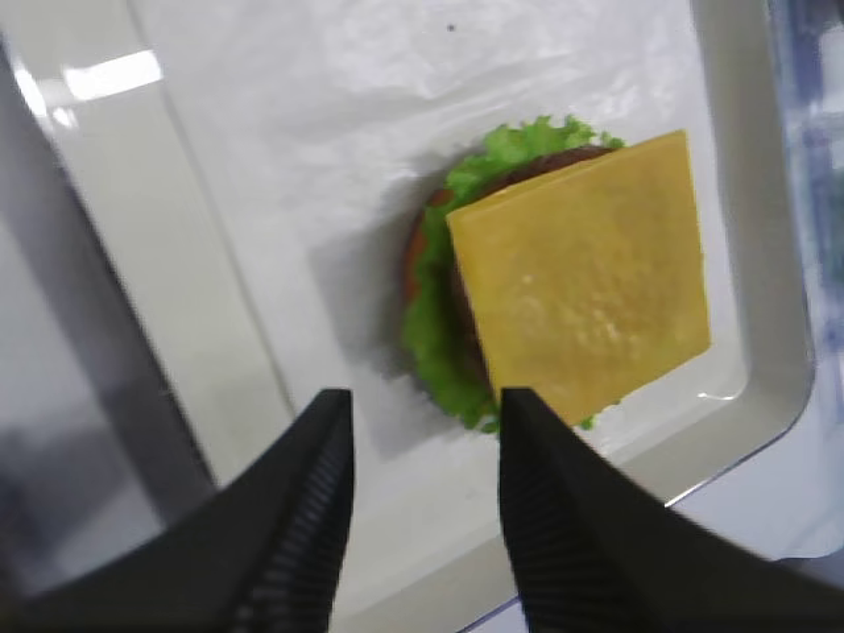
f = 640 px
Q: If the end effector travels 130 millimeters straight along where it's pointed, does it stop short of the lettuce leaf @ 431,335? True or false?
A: False.
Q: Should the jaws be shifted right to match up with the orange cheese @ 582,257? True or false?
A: True.
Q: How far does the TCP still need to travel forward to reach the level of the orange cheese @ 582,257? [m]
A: Looks like 0.087 meters.
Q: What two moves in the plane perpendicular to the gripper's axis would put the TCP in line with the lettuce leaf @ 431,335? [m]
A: Shift 0.003 meters to the right and 0.021 meters down.
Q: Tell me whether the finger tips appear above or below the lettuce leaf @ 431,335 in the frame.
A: In the frame, the finger tips are below the lettuce leaf @ 431,335.
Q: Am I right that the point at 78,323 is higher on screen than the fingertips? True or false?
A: True.
